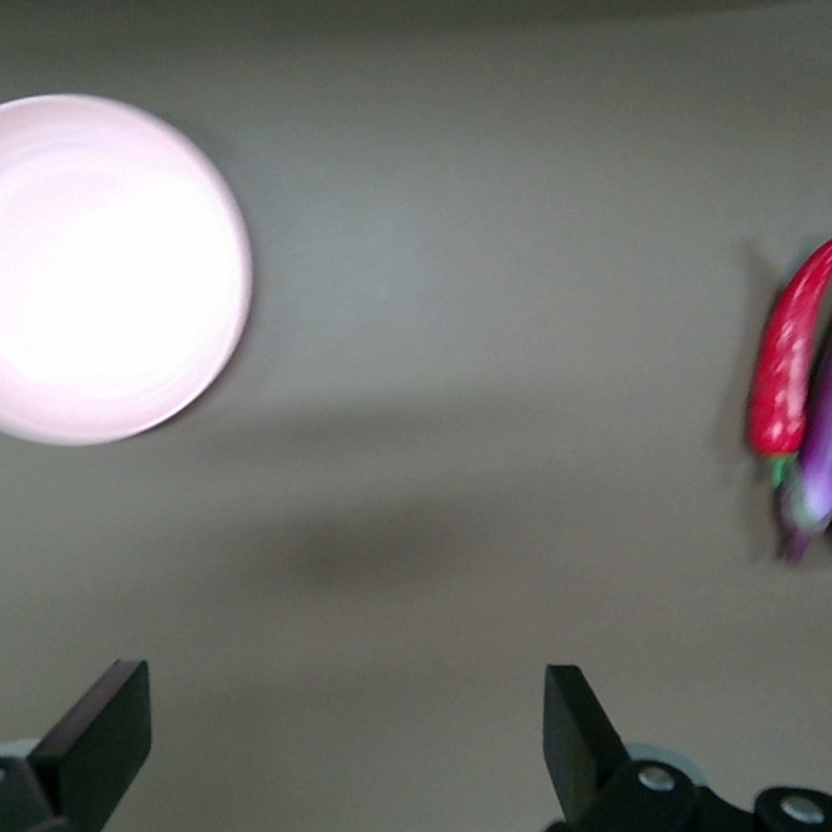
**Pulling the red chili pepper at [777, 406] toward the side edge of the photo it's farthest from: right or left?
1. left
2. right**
1.

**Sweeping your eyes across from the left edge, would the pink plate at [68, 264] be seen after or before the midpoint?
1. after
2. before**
2.

